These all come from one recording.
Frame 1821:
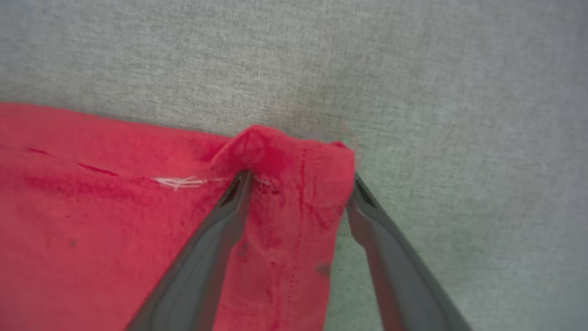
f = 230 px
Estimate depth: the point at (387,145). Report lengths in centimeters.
10.3
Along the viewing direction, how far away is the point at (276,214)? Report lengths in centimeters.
9.8
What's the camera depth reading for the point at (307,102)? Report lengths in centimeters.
9.9
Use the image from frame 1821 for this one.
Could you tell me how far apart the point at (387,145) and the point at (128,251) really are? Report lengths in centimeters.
12.6
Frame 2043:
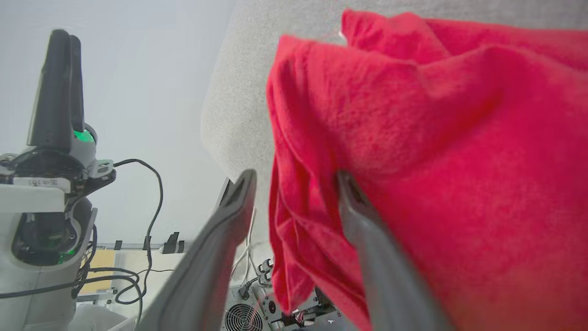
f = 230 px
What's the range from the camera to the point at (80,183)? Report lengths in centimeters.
17.9
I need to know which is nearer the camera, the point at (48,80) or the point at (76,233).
point at (48,80)
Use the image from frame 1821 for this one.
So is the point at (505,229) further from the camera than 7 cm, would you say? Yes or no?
yes
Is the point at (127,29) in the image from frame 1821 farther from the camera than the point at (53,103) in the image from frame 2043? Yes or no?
no
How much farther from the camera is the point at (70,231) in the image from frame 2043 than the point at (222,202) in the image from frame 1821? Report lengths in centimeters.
12.4
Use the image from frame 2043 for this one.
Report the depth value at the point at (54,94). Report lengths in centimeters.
15.3
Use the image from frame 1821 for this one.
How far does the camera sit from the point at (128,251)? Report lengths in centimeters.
9.8
